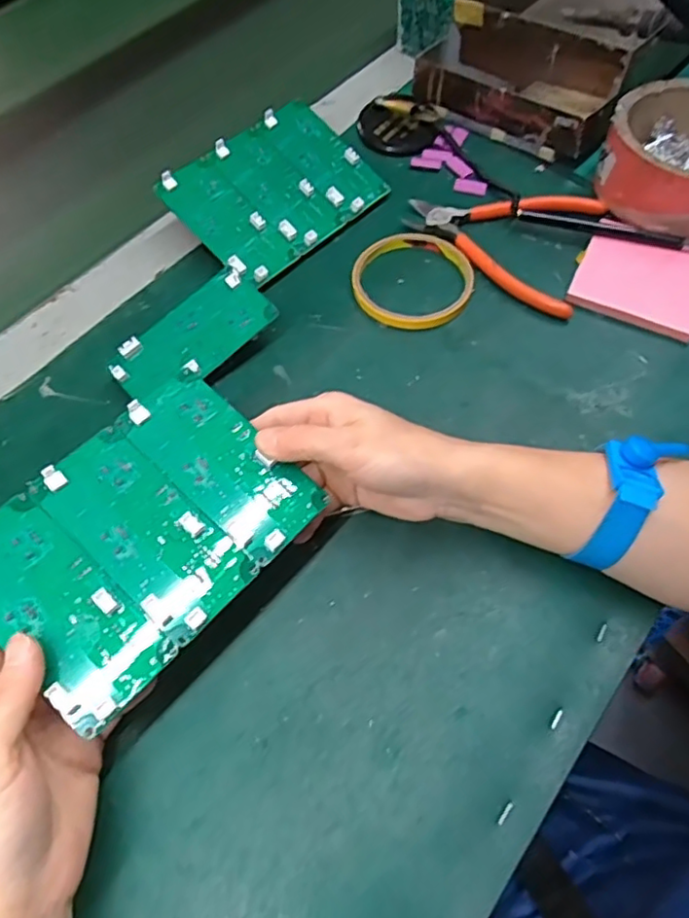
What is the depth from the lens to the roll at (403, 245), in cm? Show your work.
Edge pixels: (350, 281), (474, 281)
Actual span across the line of sight ≈ 8.7 cm
Span in the image = 474 - 350 = 124 px
Focal length ≈ 620 px
Depth = focal length * actual span / span in the image = 620 * 8.7 / 124 = 43.5 cm
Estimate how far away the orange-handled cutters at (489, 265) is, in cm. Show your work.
Edge pixels: (406, 224), (606, 209)
Actual span across the line of sight ≈ 14.9 cm
Span in the image = sqrt((606 - 406)^2 + (224 - 209)^2) = 201 px
Depth = focal length * actual span / span in the image = 620 * 14.9 / 201 = 46.0 cm
